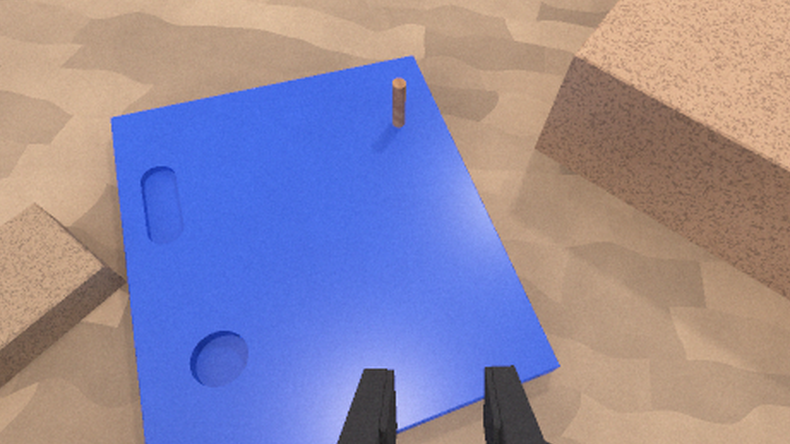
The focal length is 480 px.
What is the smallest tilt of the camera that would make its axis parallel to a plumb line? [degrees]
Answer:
approximately 28°
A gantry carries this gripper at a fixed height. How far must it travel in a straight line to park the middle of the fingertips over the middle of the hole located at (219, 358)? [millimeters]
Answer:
approximately 77 mm
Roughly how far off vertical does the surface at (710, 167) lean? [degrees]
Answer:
approximately 0°
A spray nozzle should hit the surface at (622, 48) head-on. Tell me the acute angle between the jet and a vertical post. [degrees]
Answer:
approximately 0°
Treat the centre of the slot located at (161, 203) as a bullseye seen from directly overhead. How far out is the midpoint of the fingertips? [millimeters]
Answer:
approximately 137 mm
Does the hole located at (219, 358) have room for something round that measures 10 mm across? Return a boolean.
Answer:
true
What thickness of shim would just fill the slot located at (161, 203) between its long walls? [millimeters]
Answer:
approximately 14 mm
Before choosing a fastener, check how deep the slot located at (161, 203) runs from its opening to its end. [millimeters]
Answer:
approximately 4 mm
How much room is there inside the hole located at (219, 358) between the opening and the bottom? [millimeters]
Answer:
approximately 6 mm
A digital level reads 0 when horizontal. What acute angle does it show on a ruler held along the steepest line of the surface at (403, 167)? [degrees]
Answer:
approximately 0°
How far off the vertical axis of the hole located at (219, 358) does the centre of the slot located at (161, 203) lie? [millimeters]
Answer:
approximately 71 mm
